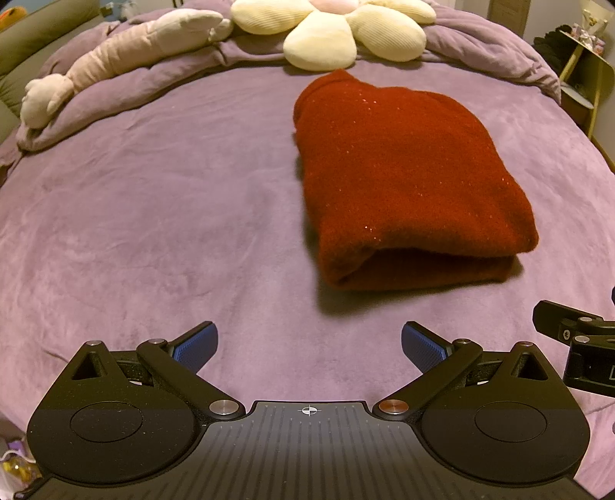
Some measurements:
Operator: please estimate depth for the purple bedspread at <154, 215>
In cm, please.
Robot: About 32.8 centimeters.
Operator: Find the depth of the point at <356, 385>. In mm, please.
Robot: About 208 millimeters.
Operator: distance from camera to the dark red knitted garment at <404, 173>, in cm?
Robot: About 21.8 centimeters.
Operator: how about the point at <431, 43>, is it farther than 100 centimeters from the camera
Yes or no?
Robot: No.
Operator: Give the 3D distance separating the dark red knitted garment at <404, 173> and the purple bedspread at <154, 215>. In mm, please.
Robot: About 296 millimeters.
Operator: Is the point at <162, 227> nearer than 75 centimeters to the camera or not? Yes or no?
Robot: Yes.
